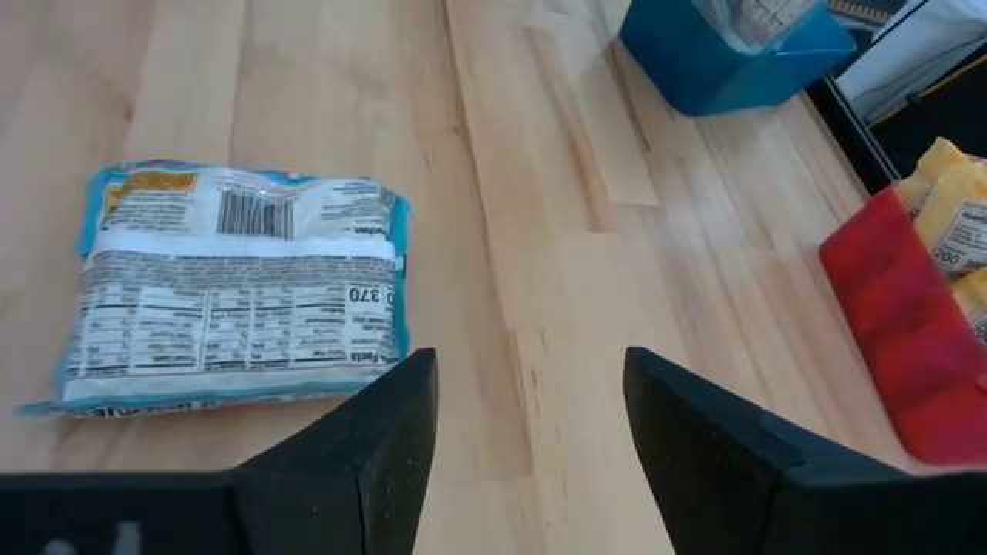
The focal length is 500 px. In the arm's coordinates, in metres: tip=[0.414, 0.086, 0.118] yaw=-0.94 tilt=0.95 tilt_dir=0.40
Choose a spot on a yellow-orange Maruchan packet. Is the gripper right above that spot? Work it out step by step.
Yellow-orange Maruchan packet: at (913, 190)
Spot straight below the gripper: (421, 476)
Gap right in the picture ≈ 0.298 m
Gap up in the picture ≈ 0.179 m
Picture right, in the arm's axes = (cos(yaw), sin(yaw)) = (cos(-0.94), sin(-0.94)) = (0.590, -0.808)
Picture up, in the arm's axes = (-sin(yaw), cos(yaw)) = (0.808, 0.590)
Move = gap right · picture right + gap up · picture up = 0.298 · (0.590, -0.808) + 0.179 · (0.808, 0.590) = (0.320, -0.135) m
Target = tip + move = (0.414, 0.086) + (0.320, -0.135) = (0.734, -0.049) m
Distance to move = √(0.320² + (-0.135)²) = 0.347 m
Lined up (within 0.02 m)? 0.347 ≥ 0.02, so no
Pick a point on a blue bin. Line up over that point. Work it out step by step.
Blue bin: at (714, 79)
Spot straight below the gripper: (421, 476)
Gap right in the picture ≈ 0.202 m
Gap up in the picture ≈ 0.297 m
Picture right, in the arm's axes = (cos(yaw), sin(yaw)) = (cos(-0.94), sin(-0.94)) = (0.590, -0.808)
Picture up, in the arm's axes = (-sin(yaw), cos(yaw)) = (0.808, 0.590)
Move = gap right · picture right + gap up · picture up = 0.202 · (0.590, -0.808) + 0.297 · (0.808, 0.590) = (0.359, 0.012) m
Target = tip + move = (0.414, 0.086) + (0.359, 0.012) = (0.773, 0.098) m
Distance to move = √(0.359² + 0.012²) = 0.359 m
Lined up before the move (within 0.02 m)? 0.359 ≥ 0.02, so no
